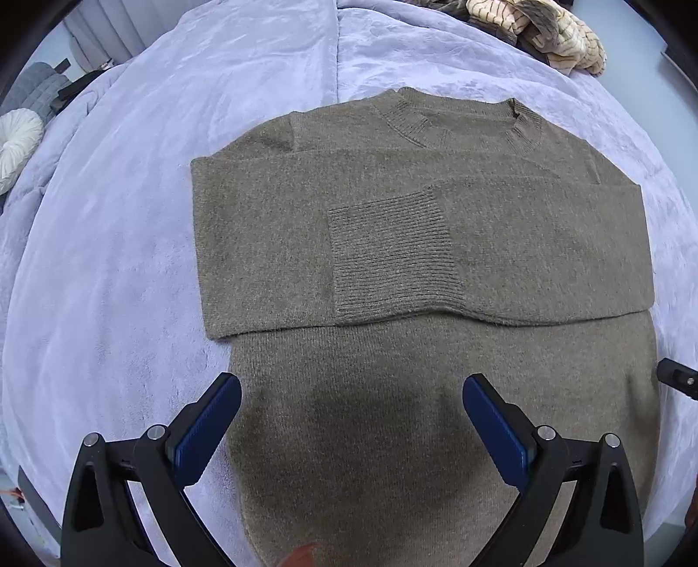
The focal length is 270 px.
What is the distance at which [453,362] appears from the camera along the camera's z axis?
153 millimetres

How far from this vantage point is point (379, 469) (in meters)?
0.137

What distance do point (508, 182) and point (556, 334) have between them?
129 mm

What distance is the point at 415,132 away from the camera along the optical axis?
20.0 cm

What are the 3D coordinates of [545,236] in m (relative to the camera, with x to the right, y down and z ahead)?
(0.158, -0.050, 0.175)

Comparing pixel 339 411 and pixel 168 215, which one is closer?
pixel 339 411

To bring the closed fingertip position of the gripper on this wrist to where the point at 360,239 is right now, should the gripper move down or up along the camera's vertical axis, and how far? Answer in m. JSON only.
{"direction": "up", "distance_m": 0.072}

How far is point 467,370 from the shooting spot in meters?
0.152

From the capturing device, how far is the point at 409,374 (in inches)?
5.93

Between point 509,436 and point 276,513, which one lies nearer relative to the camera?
point 509,436

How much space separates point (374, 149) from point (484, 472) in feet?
0.809

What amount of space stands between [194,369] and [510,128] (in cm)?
34.7

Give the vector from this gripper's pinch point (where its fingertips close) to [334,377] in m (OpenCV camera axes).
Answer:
(-0.010, 0.011, 0.019)

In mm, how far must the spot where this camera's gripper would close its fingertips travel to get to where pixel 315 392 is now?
33

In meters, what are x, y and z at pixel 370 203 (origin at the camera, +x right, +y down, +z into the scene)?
(0.013, -0.066, 0.181)

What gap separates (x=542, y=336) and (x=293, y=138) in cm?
25.0

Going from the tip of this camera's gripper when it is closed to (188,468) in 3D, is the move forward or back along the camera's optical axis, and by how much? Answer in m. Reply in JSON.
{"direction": "back", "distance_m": 0.073}

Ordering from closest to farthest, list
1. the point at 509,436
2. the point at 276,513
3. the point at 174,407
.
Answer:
the point at 509,436
the point at 276,513
the point at 174,407

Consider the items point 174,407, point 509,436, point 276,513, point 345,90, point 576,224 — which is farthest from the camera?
point 345,90

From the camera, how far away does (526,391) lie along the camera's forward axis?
0.146 m

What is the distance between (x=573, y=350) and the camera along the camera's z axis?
0.152 meters

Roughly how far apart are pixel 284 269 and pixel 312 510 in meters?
0.157

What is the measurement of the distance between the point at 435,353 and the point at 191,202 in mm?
221

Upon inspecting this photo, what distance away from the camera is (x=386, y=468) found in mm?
137

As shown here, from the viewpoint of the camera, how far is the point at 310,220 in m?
0.180

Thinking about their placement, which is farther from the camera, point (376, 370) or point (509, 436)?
point (376, 370)

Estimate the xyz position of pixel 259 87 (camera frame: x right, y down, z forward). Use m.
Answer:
(-0.107, -0.245, 0.230)
